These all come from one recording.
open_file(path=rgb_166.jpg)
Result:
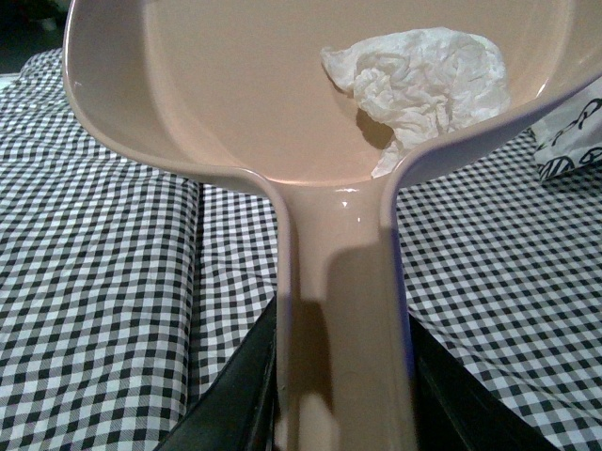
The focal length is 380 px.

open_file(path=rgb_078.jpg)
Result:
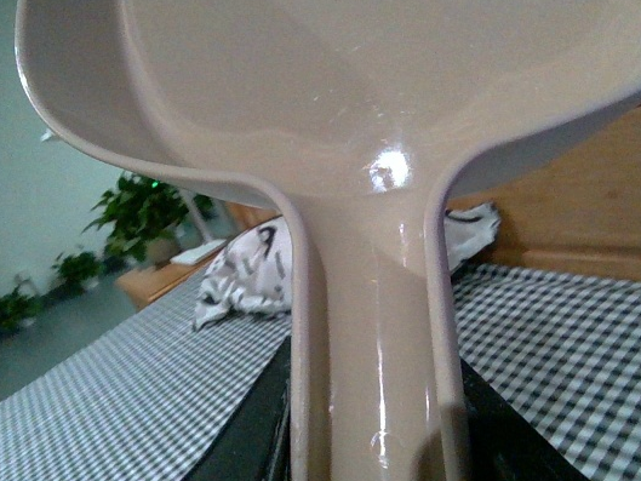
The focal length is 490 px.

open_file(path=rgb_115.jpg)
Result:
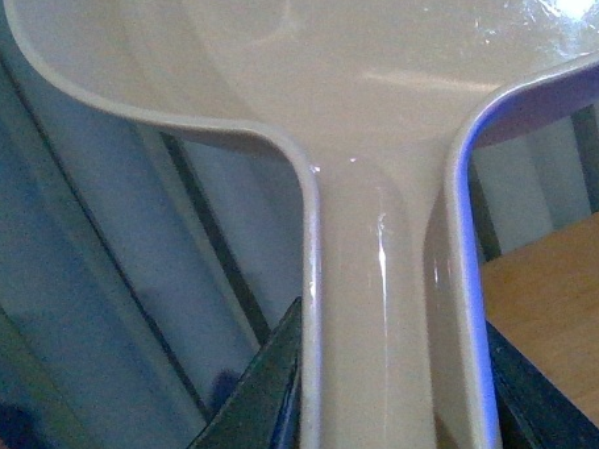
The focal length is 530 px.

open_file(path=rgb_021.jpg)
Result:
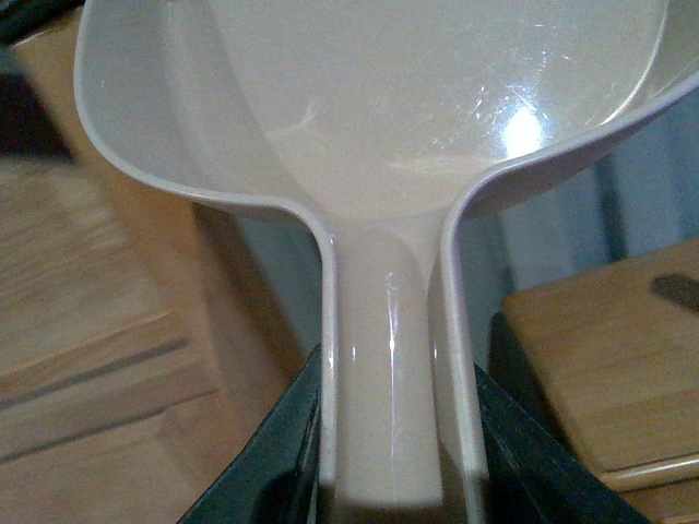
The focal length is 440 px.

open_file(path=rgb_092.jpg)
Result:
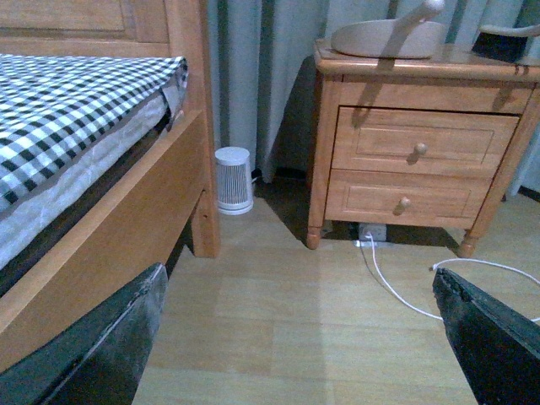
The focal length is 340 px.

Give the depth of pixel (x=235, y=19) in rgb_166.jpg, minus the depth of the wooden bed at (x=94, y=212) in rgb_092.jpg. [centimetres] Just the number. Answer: -14.6
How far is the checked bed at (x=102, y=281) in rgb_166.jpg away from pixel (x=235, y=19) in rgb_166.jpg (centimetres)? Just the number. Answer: 37.3
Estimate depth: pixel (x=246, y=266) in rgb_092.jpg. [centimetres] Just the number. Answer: 88.3
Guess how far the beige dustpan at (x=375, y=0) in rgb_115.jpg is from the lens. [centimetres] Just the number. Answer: 17.1
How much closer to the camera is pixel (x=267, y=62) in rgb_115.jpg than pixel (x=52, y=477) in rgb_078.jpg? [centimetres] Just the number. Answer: 56.5
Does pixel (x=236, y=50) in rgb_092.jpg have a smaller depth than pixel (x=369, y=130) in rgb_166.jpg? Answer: no
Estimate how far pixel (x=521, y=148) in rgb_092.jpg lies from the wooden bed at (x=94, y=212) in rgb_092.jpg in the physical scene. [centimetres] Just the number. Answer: 83.3
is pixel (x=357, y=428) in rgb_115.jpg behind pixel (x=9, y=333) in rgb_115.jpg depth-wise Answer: no
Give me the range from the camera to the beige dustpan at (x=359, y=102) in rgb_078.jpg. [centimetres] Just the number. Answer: 16.8
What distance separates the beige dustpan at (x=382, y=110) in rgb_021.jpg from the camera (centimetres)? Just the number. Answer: 17.7
